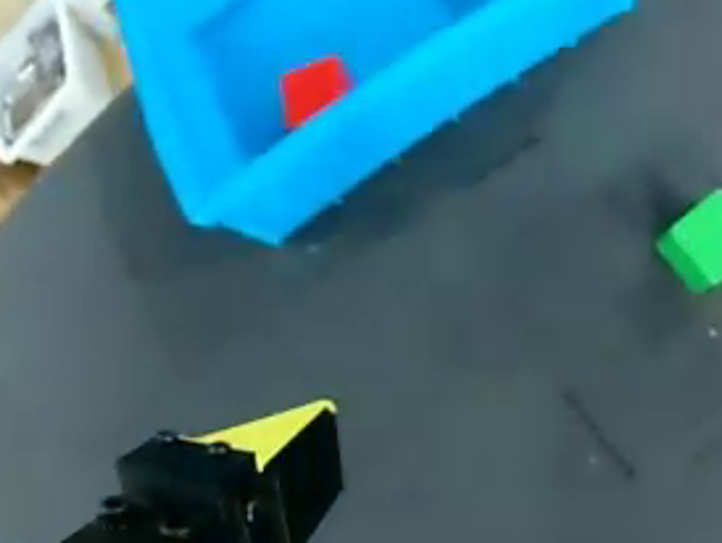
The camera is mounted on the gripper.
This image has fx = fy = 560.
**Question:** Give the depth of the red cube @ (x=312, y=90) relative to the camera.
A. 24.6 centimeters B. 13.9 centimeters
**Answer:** A. 24.6 centimeters

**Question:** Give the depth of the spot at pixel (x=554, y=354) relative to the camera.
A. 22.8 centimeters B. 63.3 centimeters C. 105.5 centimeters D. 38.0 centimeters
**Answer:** A. 22.8 centimeters

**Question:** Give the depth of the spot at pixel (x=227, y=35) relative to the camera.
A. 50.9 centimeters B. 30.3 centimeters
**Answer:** B. 30.3 centimeters

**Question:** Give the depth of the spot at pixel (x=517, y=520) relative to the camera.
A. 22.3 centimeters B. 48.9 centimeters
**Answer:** A. 22.3 centimeters

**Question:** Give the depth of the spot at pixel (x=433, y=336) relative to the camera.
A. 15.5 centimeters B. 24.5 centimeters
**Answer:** B. 24.5 centimeters

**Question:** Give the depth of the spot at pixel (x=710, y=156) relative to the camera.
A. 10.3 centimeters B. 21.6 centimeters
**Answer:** B. 21.6 centimeters

